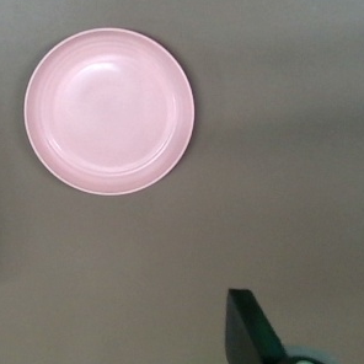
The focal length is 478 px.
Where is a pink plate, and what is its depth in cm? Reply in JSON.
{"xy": [107, 111], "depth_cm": 57.7}
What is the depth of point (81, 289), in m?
0.634
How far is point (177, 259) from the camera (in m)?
0.619
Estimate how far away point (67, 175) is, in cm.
58.3
